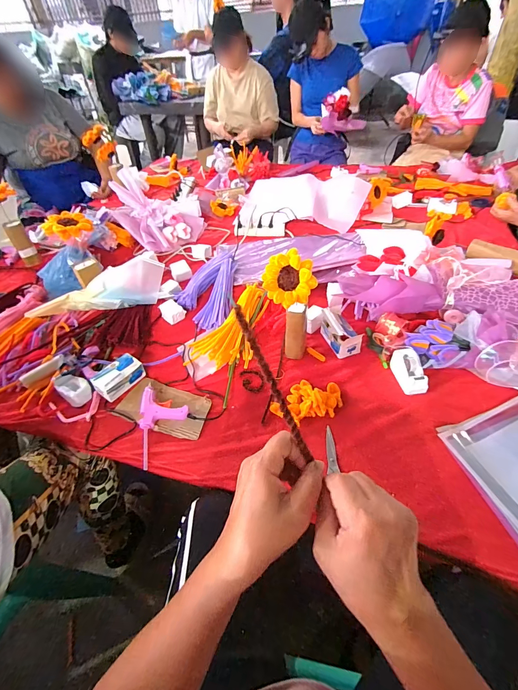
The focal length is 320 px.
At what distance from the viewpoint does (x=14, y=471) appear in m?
0.659

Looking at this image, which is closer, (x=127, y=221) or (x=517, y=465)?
(x=517, y=465)

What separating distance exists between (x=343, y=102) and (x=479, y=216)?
81.7 cm

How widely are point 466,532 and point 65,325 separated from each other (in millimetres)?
1055

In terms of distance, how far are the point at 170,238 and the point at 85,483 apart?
2.872 feet

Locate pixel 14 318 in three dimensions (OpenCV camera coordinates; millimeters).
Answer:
(-707, -76, 932)

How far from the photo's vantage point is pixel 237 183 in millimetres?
1584

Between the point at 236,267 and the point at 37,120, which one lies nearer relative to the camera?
the point at 236,267

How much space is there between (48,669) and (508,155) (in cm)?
323.8

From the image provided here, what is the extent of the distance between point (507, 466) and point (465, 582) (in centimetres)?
22.2

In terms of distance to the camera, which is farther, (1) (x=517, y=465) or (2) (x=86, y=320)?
(2) (x=86, y=320)

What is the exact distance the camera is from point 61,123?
5.299 feet

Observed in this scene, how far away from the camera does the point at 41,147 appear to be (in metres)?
1.552

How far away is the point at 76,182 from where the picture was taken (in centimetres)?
176.6

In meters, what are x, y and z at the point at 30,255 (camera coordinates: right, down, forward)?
(-0.872, -0.341, 1.231)

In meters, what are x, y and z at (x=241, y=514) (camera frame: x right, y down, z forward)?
(-0.015, 0.146, 0.279)

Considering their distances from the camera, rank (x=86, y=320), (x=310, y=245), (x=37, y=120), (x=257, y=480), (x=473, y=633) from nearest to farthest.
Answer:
(x=257, y=480) → (x=473, y=633) → (x=86, y=320) → (x=310, y=245) → (x=37, y=120)

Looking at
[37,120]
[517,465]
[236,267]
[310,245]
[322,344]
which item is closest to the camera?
[517,465]

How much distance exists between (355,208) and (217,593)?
1345 mm

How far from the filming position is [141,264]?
2.867 ft

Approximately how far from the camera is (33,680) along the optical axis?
0.819 metres

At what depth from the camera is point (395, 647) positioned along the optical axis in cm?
24.2

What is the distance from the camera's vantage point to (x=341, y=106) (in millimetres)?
1525
